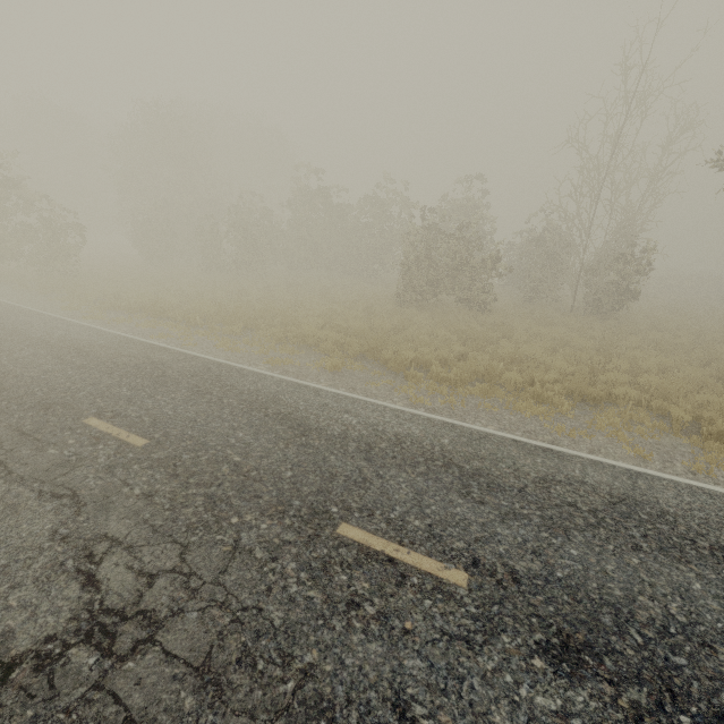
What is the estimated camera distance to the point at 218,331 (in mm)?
12696

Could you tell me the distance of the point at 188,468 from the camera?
204 inches

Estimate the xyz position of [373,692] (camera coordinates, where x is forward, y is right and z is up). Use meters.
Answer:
(2.81, 0.09, -2.56)

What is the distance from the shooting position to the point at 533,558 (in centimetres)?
408

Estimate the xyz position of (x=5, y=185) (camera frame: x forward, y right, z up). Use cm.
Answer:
(1750, -1724, 854)

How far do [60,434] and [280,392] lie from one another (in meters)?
3.73

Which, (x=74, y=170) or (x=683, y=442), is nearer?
(x=683, y=442)

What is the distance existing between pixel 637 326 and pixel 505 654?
17950 mm

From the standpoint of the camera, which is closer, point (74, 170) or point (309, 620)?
point (309, 620)

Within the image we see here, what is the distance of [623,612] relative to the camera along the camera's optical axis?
353 cm

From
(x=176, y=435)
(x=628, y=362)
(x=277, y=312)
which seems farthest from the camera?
(x=277, y=312)

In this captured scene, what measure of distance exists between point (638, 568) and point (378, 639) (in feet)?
10.0

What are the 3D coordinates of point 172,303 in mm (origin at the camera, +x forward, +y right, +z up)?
(14818, -7740, 2414)

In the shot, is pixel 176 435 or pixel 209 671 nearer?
pixel 209 671

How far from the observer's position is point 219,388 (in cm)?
787

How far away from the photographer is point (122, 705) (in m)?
2.67

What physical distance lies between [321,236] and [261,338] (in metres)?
17.1

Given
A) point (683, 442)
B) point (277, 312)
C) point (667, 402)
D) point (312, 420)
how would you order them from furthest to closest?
1. point (277, 312)
2. point (667, 402)
3. point (683, 442)
4. point (312, 420)

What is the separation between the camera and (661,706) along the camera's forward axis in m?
2.82

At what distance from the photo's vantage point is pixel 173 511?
4.41 meters
